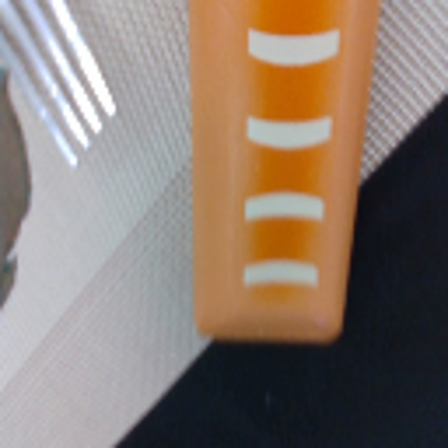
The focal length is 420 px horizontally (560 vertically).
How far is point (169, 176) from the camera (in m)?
0.151
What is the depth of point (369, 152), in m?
0.143
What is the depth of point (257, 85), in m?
0.112
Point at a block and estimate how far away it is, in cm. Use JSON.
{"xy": [281, 166], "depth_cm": 11.7}
